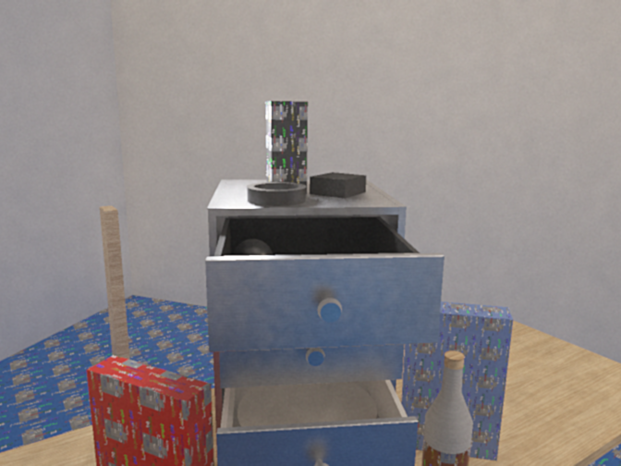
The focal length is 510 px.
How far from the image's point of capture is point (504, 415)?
3.798ft

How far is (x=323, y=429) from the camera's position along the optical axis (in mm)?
699

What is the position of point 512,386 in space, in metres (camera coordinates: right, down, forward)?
(0.510, 0.389, 1.278)

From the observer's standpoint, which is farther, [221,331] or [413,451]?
[413,451]

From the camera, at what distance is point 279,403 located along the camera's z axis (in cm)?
94.2

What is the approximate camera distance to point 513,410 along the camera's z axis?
1176mm

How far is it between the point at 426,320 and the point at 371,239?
0.314 m

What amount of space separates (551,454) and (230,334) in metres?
0.797

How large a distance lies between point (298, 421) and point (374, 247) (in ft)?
1.090

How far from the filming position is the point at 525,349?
1475mm

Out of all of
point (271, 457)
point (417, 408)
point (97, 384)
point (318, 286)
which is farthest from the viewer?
point (417, 408)

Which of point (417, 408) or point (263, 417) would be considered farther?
point (417, 408)

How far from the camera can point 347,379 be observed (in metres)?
0.780

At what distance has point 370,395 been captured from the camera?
97.7 centimetres

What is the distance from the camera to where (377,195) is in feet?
3.023

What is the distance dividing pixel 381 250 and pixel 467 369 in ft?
1.020

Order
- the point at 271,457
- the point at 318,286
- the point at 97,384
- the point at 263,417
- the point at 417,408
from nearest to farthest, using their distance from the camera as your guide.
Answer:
1. the point at 318,286
2. the point at 271,457
3. the point at 97,384
4. the point at 263,417
5. the point at 417,408

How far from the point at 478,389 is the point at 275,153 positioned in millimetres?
592

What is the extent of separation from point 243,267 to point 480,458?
72.8 centimetres

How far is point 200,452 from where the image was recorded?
29.79 inches

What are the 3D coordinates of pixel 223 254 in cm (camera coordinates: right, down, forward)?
(-12.1, 3.0, 71.2)

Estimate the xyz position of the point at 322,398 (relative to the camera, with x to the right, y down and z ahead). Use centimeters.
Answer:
(2.2, 31.1, 95.7)

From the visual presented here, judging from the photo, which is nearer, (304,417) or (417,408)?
(304,417)
